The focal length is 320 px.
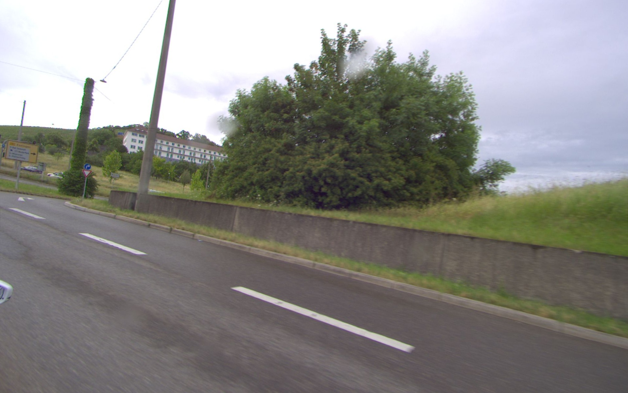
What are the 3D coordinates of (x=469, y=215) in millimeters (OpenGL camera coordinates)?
(5146, -346, -10800)

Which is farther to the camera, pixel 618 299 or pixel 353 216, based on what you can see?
pixel 353 216

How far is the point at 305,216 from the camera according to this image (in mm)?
10597

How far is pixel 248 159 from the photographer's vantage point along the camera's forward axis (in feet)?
49.8

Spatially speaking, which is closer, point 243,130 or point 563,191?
point 563,191

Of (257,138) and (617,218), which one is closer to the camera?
(617,218)

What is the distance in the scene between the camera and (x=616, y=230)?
823cm

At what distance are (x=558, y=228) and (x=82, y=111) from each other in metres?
40.1

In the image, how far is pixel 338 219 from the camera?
10393mm

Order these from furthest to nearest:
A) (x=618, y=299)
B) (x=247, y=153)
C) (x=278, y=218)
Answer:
(x=247, y=153), (x=278, y=218), (x=618, y=299)

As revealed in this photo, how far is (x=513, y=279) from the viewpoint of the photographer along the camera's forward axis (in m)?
7.25

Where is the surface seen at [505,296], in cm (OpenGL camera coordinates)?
(404, -187, -685)

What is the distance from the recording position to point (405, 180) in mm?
14756

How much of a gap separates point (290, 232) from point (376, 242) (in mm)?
3047

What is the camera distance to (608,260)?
645cm

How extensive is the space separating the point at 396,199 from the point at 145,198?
11.8 m

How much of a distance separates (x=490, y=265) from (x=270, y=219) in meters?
6.92

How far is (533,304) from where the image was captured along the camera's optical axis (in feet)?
21.1

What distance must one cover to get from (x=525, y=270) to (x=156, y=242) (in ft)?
31.1

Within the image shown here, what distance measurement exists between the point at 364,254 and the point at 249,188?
6.73m

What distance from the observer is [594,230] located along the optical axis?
843 centimetres

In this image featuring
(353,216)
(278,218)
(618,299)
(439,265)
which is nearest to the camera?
(618,299)

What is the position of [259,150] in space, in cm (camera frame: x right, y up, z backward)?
(-257, 244, -1498)
